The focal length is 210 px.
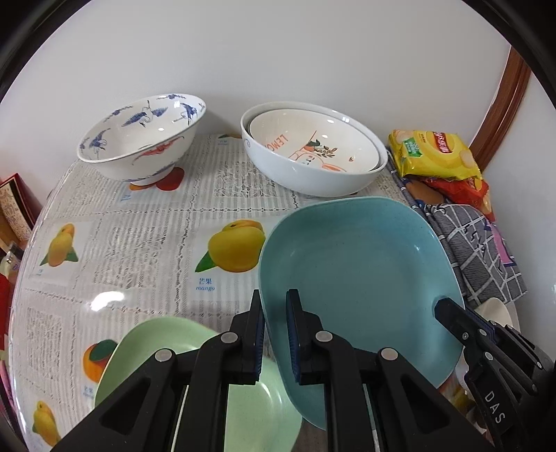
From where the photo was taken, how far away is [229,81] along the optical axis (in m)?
0.26

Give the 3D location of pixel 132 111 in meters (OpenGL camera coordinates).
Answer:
(-0.225, 0.207, -0.234)

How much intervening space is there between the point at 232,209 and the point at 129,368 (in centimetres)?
19.5

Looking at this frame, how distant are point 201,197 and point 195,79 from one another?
208 millimetres

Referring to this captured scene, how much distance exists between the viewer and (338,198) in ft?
0.92

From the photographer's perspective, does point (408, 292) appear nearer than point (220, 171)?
Yes

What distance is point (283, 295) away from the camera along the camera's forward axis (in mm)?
134

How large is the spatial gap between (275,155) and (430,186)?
0.33 meters

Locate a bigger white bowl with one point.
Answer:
(278, 167)

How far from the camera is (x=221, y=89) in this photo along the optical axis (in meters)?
0.27

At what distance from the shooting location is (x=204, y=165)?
279 mm

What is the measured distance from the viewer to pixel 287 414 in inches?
4.50

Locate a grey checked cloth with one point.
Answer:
[480, 250]

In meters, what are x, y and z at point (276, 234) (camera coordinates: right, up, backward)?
(0.001, 0.005, -0.135)

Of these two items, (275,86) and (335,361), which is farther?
(275,86)

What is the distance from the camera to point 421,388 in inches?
1.76

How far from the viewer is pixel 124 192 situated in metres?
0.23

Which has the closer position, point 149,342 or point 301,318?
point 301,318

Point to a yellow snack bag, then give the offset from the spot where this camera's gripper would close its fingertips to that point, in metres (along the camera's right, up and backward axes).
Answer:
(431, 153), offset (0.271, 0.188, -0.143)

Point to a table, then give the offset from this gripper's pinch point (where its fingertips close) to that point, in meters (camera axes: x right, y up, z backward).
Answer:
(146, 223), offset (-0.147, 0.056, -0.082)

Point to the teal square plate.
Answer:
[358,264]

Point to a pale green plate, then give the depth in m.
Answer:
(153, 341), 0.132 m

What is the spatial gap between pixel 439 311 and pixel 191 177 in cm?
30.9
